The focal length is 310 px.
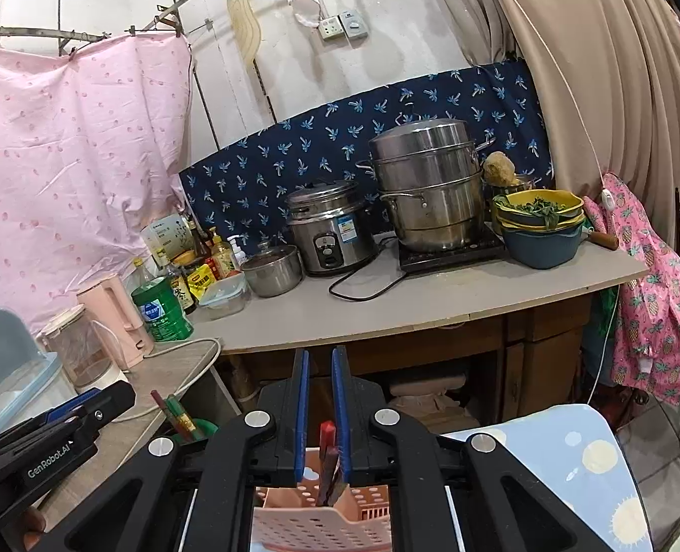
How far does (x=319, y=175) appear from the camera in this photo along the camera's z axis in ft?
3.574

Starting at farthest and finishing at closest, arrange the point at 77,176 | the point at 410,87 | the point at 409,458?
1. the point at 410,87
2. the point at 77,176
3. the point at 409,458

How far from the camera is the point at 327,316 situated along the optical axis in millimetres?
723

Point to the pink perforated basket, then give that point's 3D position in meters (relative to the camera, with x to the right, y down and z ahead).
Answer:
(322,529), at (-0.011, 0.223, 0.208)

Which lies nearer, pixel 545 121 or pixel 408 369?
pixel 545 121

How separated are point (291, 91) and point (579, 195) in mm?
1128

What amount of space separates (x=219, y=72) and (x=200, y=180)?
0.492m

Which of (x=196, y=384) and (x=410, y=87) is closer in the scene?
(x=196, y=384)

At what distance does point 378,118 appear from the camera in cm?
96.7

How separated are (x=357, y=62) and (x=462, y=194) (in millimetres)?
713

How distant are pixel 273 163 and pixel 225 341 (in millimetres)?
689

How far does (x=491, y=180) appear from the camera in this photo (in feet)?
2.580

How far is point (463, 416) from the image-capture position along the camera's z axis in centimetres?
102.7

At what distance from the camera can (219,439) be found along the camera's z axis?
0.206ft

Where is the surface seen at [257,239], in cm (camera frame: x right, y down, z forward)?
(-34.4, -15.5, 127.6)

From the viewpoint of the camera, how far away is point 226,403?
754 millimetres

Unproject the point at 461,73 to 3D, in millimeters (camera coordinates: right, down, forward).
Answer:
(431, -699, 852)

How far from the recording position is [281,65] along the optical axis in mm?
1025
